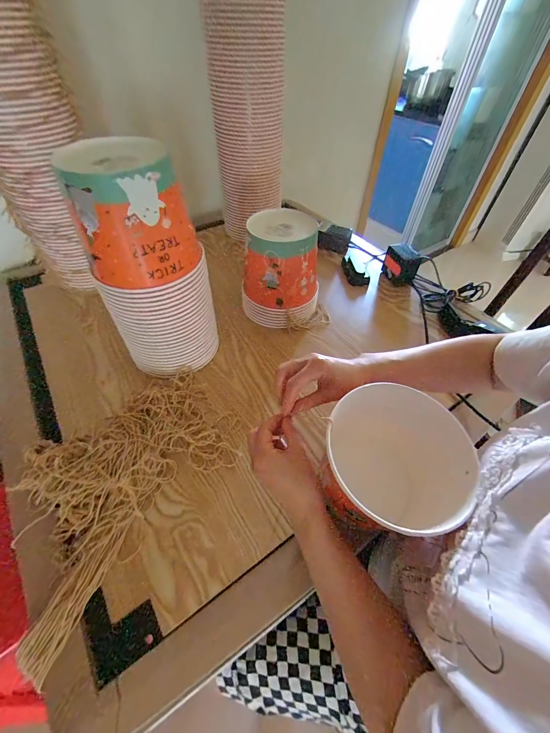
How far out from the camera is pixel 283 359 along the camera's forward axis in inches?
22.50

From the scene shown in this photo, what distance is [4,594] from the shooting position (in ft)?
1.792

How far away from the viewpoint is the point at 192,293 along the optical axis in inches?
19.64

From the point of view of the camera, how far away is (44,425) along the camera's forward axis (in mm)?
463

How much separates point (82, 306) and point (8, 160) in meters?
0.267

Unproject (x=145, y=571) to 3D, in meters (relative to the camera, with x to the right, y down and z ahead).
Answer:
(-0.154, 0.244, 0.355)

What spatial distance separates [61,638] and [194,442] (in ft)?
0.788

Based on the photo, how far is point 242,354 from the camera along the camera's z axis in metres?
0.580

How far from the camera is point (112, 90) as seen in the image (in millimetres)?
779

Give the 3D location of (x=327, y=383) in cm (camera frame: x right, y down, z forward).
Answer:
(6.6, 2.2, 38.0)

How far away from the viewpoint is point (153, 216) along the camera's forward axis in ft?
1.160

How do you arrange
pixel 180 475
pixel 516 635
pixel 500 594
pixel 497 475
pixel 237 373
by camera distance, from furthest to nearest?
pixel 237 373, pixel 180 475, pixel 497 475, pixel 500 594, pixel 516 635

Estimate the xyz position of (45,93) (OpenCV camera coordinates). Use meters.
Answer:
(-0.376, -0.446, 0.489)

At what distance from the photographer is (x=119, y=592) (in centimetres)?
34.4

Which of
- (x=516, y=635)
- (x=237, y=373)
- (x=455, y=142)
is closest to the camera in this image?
(x=516, y=635)

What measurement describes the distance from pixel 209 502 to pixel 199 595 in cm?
10.0

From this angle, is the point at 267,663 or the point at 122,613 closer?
the point at 122,613

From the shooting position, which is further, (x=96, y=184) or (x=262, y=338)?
(x=262, y=338)

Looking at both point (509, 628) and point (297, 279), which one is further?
point (297, 279)

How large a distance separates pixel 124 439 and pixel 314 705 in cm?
45.4

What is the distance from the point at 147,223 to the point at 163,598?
0.437 meters

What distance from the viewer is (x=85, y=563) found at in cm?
34.8

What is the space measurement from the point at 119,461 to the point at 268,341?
0.331m
